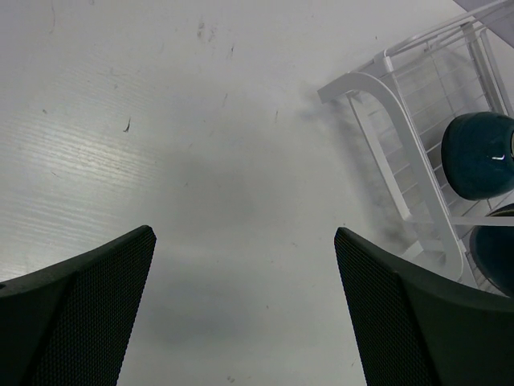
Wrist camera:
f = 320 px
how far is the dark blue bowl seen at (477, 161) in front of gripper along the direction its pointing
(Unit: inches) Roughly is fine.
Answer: Around 8 in to go.
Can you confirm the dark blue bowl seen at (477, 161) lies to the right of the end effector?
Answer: Yep
